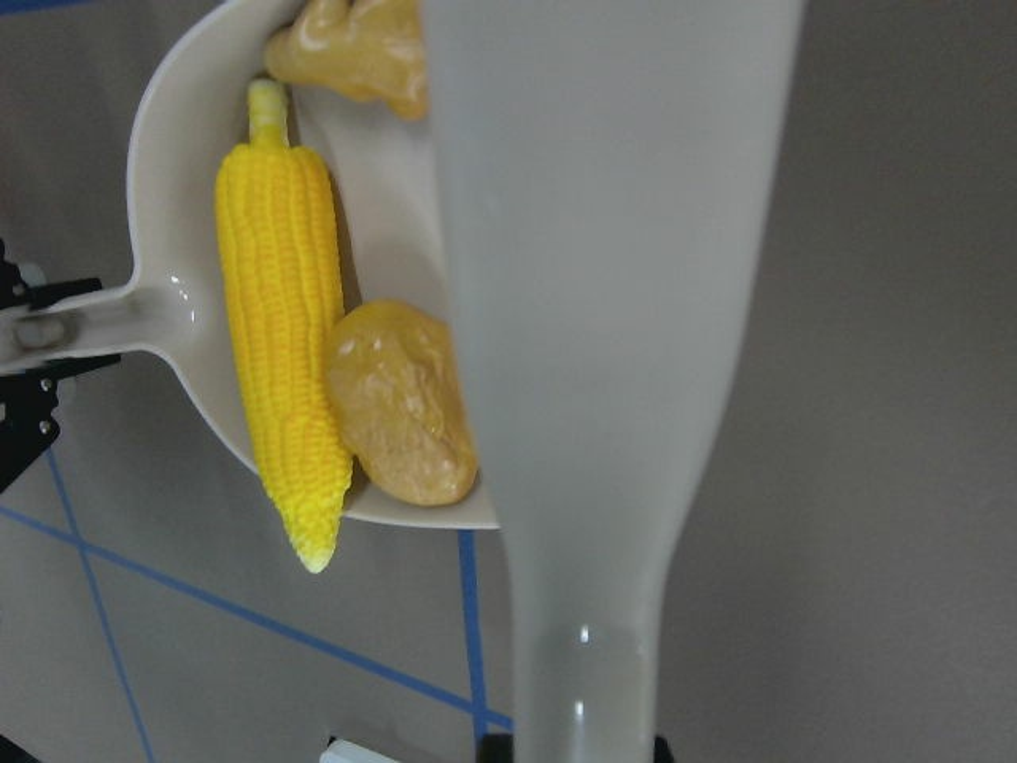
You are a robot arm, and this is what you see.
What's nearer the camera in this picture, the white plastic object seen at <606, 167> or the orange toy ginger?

white plastic object

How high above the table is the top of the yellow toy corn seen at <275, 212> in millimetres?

81

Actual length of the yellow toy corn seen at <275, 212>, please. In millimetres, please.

212

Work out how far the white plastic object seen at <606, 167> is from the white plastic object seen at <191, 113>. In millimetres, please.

261

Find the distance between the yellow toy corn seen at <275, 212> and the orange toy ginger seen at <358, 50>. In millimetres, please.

72

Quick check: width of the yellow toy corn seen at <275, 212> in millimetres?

44

